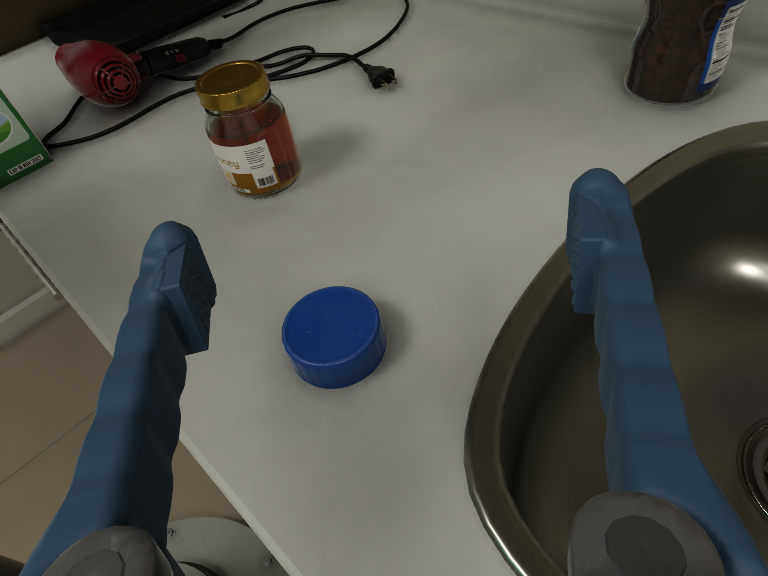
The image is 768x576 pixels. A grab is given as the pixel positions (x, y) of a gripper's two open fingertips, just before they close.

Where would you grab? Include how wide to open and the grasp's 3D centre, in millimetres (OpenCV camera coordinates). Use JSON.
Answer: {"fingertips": [[275, 364], [397, 319]], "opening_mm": 86, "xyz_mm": [-31, 36, 331]}

